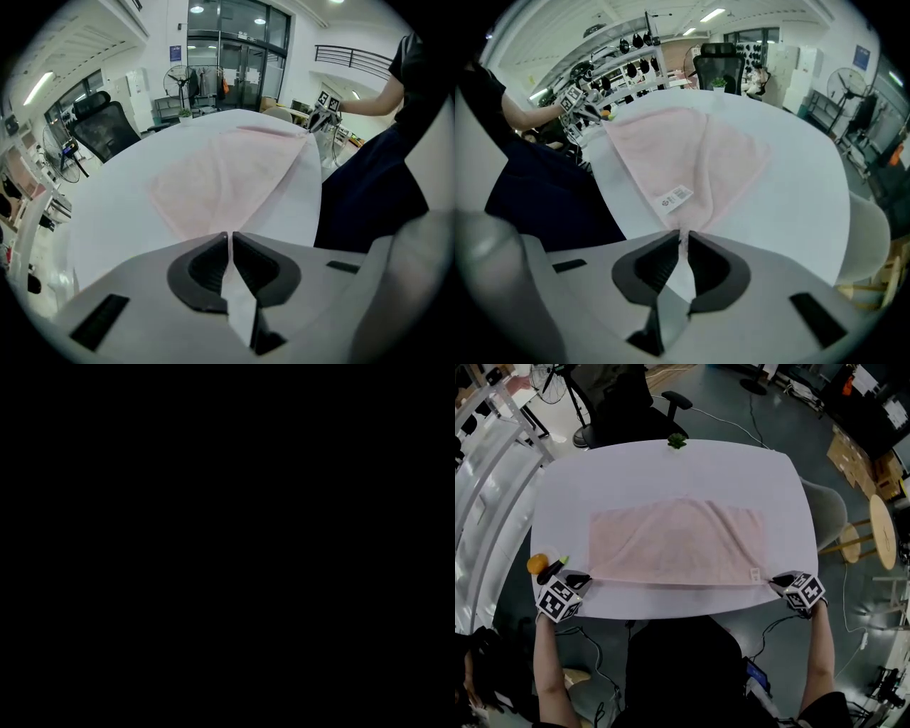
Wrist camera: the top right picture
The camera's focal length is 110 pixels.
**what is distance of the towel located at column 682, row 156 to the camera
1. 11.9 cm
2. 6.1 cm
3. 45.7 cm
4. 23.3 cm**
4

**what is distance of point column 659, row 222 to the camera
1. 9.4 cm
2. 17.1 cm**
2

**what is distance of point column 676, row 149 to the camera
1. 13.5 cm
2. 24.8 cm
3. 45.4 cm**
2

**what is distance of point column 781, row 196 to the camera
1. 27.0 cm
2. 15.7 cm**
2

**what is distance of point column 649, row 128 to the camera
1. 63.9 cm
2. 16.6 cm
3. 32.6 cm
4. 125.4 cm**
3

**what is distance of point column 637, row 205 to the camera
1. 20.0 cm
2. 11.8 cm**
1

